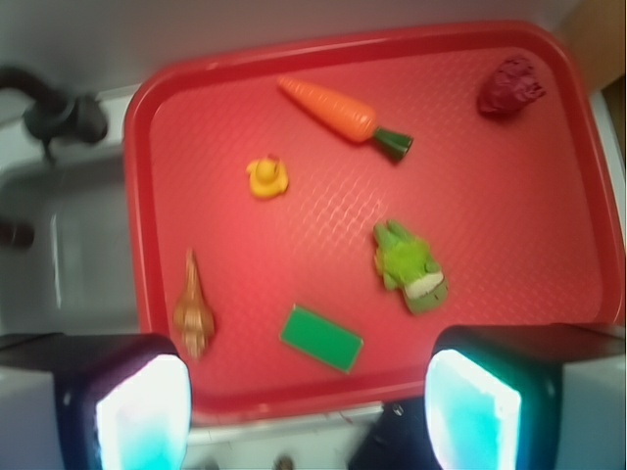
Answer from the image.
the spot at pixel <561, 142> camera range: 26.9 cm
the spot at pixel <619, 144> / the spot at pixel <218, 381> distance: 42.6 cm
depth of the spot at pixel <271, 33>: 27.1 cm
